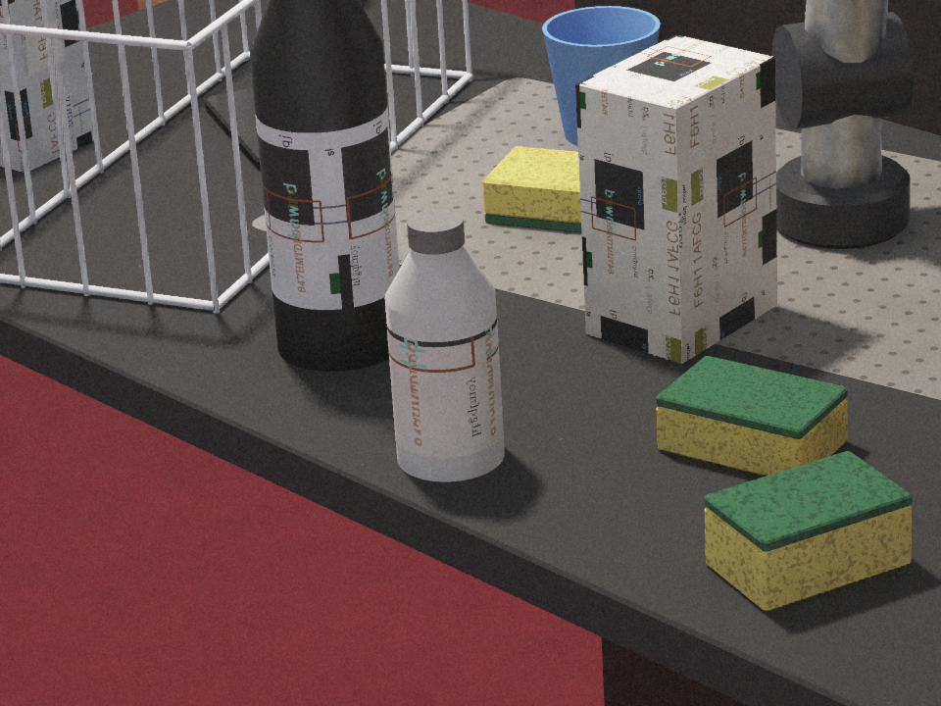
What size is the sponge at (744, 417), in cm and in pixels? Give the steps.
True span ≈ 10.6 cm
Opposite edges: (655, 397), (846, 440)
Span in pixels = √((846 - 655)² + (440 - 397)²) = 196 px
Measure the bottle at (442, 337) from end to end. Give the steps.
True span ≈ 14.8 cm
Opposite edges: (434, 209), (452, 481)
Span in pixels = √((452 - 434)² + (481 - 209)²) = 273 px
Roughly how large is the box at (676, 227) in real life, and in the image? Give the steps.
True span ≈ 19.4 cm
Opposite edges: (674, 35), (679, 363)
Span in pixels = √((679 - 674)² + (363 - 35)²) = 328 px
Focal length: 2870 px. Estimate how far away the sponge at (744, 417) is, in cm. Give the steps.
Depth = focal length × true span / span in pixels = 2870 × 10.6 / 196 = 155.2 cm
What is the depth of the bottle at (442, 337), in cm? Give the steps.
Depth = focal length × true span / span in pixels = 2870 × 14.8 / 273 = 155.6 cm
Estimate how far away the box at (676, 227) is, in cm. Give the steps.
Depth = focal length × true span / span in pixels = 2870 × 19.4 / 328 = 169.7 cm
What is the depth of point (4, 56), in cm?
194.5
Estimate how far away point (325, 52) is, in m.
1.595
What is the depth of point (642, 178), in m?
1.625
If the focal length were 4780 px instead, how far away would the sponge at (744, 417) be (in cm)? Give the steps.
Depth = focal length × true span / span in pixels = 4780 × 10.6 / 196 = 258.5 cm
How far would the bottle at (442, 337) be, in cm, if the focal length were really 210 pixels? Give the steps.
Depth = focal length × true span / span in pixels = 210 × 14.8 / 273 = 11.4 cm
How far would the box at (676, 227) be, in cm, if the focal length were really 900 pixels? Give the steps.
Depth = focal length × true span / span in pixels = 900 × 19.4 / 328 = 53.2 cm
